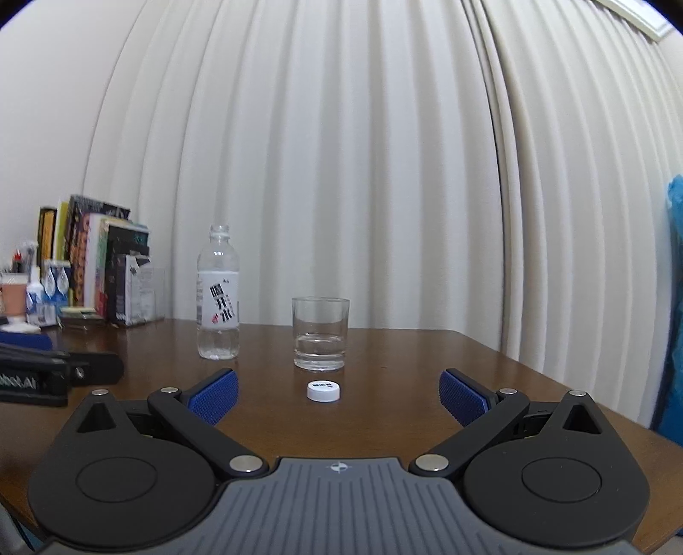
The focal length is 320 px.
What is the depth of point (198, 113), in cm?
73.1
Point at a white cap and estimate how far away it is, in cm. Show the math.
Position in the image: (321, 390)
Edge pixels: (307, 391), (340, 391)
Apparent size = 340 - 307 = 33 px
Physical size ≈ 2.9 cm
Distance from the camera = focal length · physical size / apparent size = 320 · 2.9 / 33 = 28.1 cm
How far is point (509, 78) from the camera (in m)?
0.656
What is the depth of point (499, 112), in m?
0.691
